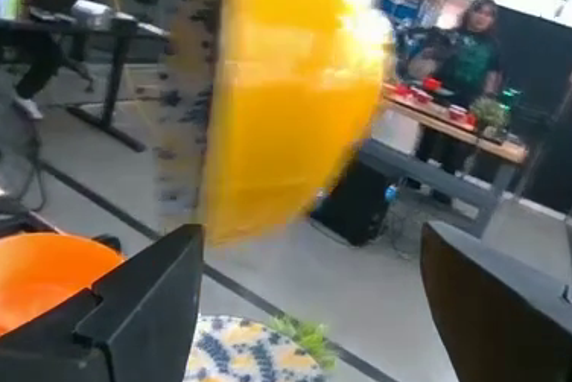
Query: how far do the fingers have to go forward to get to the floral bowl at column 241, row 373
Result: 17.1 cm
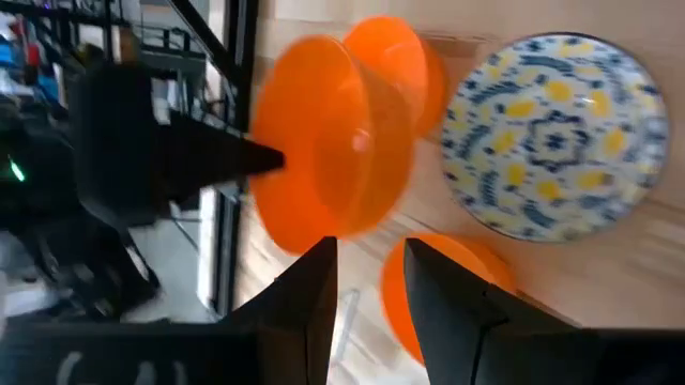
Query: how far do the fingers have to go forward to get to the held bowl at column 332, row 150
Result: 13.1 cm
